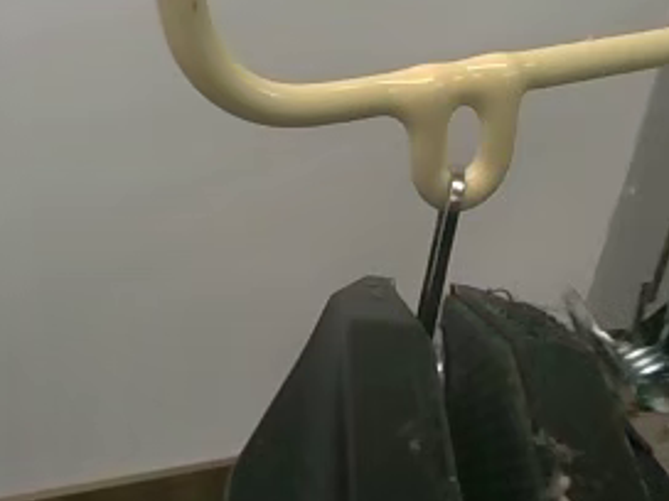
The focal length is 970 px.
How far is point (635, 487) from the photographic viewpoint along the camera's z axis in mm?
69

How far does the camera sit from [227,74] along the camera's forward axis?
0.106 m

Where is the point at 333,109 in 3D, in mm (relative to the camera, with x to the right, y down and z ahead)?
(0, -17, 113)

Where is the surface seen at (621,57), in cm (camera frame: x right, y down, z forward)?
(3.8, -2.6, 12.7)

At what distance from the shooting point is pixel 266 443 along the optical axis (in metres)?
0.076

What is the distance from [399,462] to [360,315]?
0.017 m

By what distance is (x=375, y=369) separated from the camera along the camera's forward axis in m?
0.076

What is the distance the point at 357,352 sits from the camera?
0.078 metres

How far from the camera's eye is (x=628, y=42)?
126 mm

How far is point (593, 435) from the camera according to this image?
0.072 metres

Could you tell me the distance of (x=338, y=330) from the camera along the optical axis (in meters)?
0.082

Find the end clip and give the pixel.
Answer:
[439,249]
